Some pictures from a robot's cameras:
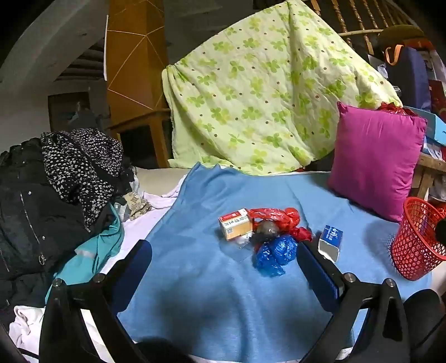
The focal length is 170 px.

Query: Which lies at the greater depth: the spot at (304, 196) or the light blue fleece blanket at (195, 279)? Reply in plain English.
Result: The spot at (304, 196).
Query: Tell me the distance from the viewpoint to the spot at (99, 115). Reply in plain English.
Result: Estimated at 340.7 centimeters.
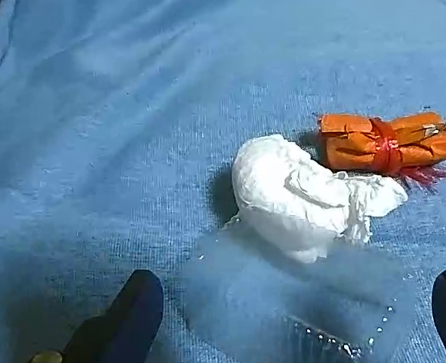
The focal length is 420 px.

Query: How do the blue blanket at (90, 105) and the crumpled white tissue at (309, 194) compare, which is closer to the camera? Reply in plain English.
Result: I'd say the crumpled white tissue.
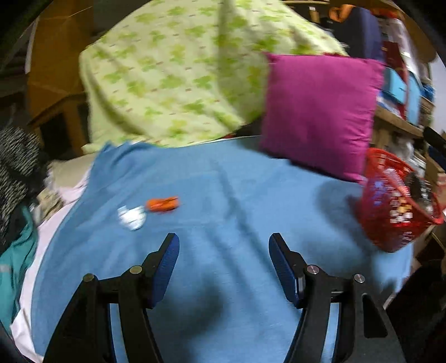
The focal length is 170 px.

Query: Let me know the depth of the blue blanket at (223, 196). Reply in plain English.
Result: Somewhere near 38.7 centimeters.
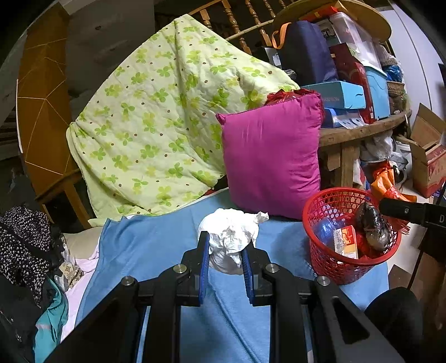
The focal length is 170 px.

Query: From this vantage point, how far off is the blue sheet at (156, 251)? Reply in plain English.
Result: 57.9 centimeters.
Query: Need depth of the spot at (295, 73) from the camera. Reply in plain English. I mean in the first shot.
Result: Maybe 82.7 centimeters.
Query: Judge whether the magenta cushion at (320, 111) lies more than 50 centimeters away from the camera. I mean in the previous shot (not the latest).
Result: No.
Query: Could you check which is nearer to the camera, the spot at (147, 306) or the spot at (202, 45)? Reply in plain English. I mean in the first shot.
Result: The nearer one is the spot at (147, 306).
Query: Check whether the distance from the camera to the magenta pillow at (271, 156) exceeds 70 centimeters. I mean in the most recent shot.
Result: No.
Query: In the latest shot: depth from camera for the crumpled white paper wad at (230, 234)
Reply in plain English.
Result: Depth: 12.2 centimeters.
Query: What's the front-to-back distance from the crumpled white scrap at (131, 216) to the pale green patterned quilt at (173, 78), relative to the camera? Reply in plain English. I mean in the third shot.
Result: The pale green patterned quilt at (173, 78) is 48.3 centimeters farther back.
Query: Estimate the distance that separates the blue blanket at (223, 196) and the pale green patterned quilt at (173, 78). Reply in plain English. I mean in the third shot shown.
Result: Roughly 82.8 centimeters.
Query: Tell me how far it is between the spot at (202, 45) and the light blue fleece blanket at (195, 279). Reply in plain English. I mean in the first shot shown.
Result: It's about 136.9 centimeters.
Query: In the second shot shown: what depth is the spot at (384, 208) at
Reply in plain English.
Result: I'd say 17.3 centimeters.
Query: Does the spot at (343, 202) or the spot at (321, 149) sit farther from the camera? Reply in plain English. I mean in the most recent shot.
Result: The spot at (321, 149), by depth.
